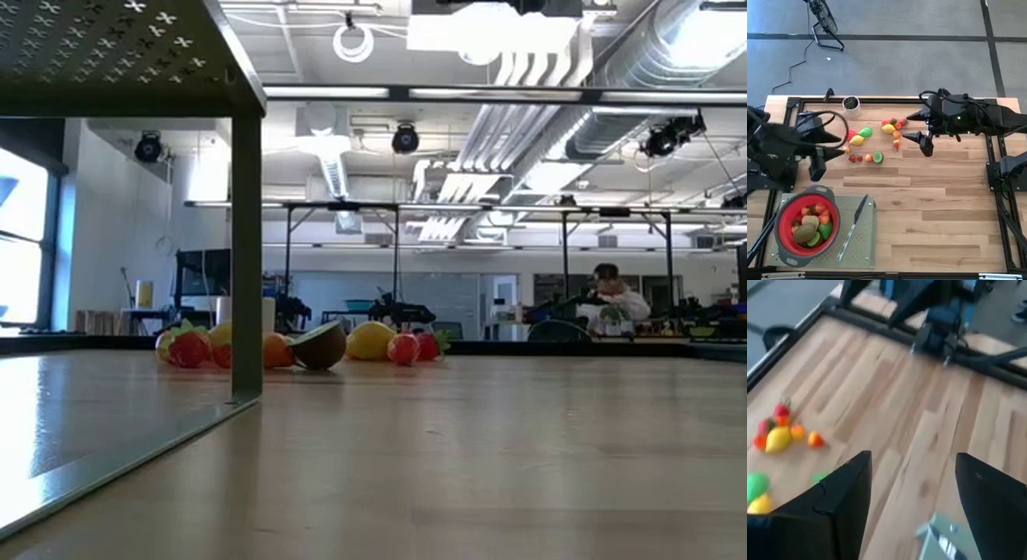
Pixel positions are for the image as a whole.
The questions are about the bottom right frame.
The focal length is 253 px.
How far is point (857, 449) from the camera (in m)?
0.57
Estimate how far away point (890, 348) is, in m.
0.75
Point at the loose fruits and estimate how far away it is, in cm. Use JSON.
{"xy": [776, 436], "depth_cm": 51.8}
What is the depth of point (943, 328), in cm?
69.8
